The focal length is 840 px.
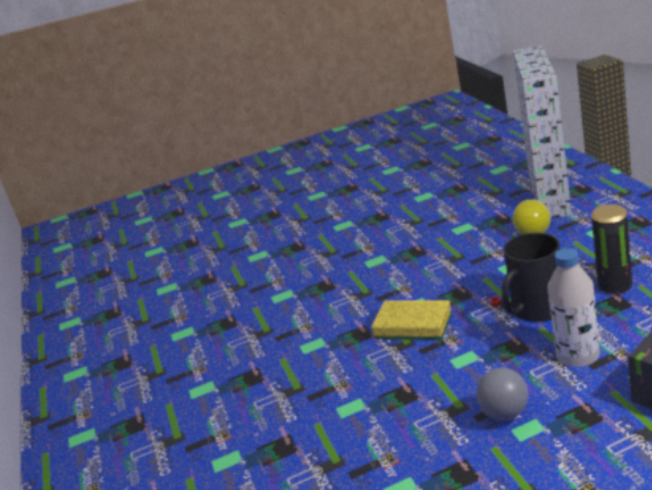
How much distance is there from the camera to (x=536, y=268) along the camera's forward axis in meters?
1.207

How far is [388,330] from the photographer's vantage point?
1.296 m

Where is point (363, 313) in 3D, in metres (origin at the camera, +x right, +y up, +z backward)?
(0.061, -0.111, -1.389)

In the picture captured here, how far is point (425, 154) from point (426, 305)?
0.669 meters

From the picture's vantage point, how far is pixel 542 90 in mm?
1403

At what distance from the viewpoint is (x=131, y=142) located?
2.051 metres

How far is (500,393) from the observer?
1050mm

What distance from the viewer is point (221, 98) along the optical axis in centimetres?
207.5

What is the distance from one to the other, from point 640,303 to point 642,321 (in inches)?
1.74

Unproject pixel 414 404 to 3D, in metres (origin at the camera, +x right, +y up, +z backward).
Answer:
(0.122, -0.218, -1.159)

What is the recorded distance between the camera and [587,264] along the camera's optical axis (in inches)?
53.48

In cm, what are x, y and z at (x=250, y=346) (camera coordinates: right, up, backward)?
(-12.0, -16.2, -138.2)

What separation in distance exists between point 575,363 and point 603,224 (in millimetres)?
214

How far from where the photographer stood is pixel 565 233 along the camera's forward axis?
1.460 m

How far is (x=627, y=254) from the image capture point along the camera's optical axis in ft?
4.053

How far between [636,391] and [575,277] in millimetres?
162

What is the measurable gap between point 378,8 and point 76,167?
832mm
